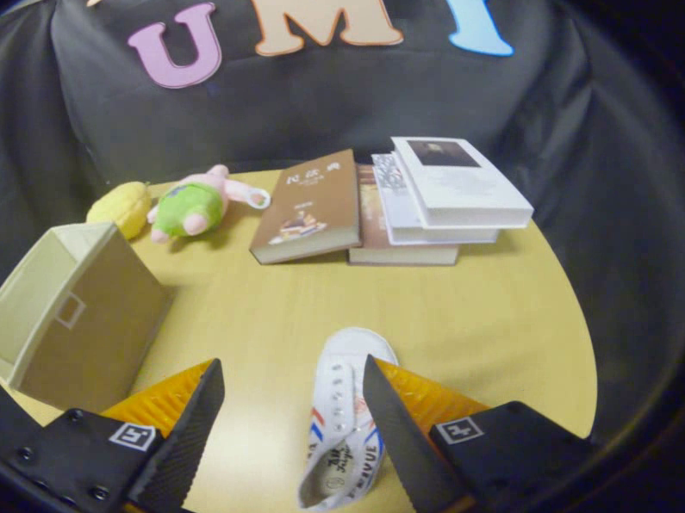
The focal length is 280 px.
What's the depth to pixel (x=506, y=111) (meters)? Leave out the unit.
0.538
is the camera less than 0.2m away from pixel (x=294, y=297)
no
